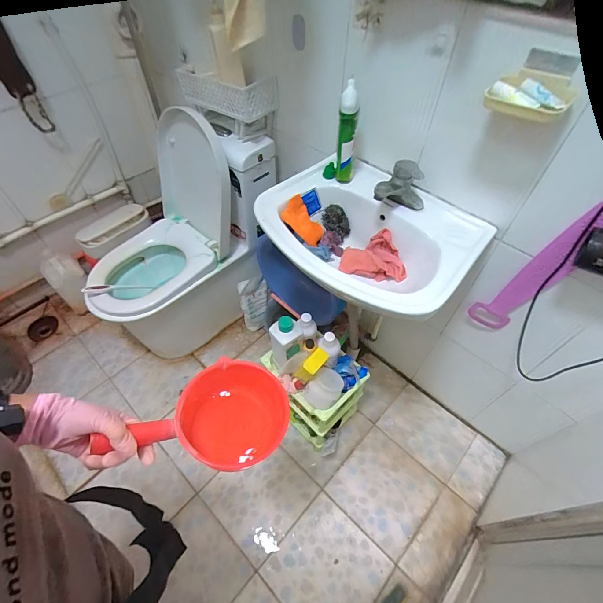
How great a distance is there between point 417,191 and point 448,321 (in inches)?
17.04

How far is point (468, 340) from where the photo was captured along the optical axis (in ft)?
3.441

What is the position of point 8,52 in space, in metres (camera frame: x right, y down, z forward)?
(-0.865, -0.734, 1.000)

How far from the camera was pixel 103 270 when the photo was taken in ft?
4.534

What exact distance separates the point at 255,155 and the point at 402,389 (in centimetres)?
103.6

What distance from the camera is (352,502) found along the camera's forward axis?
113.7 centimetres

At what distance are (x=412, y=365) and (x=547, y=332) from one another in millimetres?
544

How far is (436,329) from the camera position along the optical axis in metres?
1.112

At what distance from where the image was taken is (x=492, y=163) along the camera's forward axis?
753mm

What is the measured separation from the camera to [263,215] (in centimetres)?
78.1

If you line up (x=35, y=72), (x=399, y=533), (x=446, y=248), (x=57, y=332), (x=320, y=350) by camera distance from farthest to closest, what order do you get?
(x=57, y=332), (x=35, y=72), (x=399, y=533), (x=320, y=350), (x=446, y=248)

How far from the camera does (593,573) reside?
0.617 m

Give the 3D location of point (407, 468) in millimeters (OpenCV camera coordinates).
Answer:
(376, 590, 1201)

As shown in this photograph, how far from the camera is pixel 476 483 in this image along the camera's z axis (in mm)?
1158

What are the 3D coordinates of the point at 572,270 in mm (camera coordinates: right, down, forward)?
(573, -66, 718)

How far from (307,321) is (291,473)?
0.580 metres

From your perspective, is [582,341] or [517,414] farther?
[517,414]

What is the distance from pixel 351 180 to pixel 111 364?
4.016 ft

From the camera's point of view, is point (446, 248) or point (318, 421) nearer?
point (446, 248)

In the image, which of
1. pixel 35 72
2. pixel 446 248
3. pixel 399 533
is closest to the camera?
pixel 446 248

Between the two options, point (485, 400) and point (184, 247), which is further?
point (184, 247)

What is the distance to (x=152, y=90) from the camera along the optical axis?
1.217 m

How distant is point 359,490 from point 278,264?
84.9cm
